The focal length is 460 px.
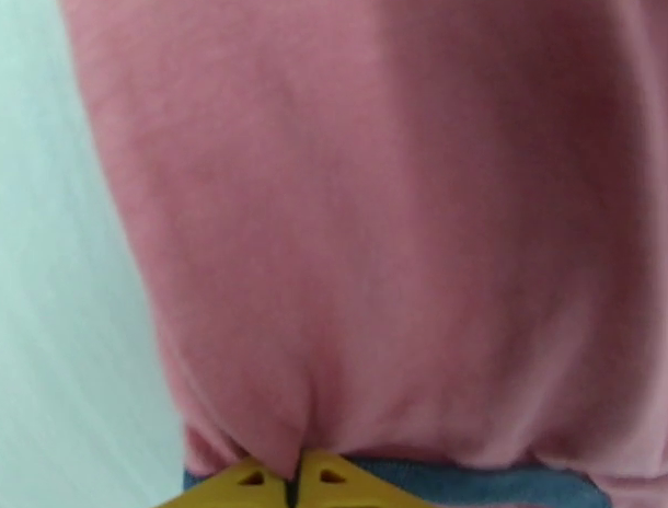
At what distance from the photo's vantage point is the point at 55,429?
0.305ft

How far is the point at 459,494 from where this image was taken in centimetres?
10.3

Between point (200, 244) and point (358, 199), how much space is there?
2.5 cm

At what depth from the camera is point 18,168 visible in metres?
0.06

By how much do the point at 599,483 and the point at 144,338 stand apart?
14.1cm

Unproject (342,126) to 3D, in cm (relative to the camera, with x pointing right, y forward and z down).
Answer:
(0.1, 6.4, -1.8)

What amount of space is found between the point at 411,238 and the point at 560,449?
0.258 ft

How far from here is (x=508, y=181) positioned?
70mm

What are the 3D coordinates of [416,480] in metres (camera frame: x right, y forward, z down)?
(0.020, 0.099, 0.054)

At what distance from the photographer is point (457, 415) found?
0.09m

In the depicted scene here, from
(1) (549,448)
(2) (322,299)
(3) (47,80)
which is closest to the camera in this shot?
(3) (47,80)

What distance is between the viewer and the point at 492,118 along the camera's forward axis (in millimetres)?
65

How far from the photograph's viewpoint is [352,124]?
0.208ft

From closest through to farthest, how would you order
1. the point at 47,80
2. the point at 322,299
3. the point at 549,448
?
1. the point at 47,80
2. the point at 322,299
3. the point at 549,448

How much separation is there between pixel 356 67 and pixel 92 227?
0.05 m

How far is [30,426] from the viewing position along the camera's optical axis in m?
0.09

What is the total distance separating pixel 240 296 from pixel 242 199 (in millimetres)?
16

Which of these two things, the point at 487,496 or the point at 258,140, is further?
the point at 487,496

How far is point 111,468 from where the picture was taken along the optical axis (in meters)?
0.10

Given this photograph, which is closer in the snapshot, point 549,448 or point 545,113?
point 545,113

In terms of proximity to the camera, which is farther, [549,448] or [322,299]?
[549,448]

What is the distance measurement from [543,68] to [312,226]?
1.74 inches

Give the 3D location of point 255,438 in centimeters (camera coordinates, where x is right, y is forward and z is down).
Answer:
(-1.4, 8.2, 3.5)
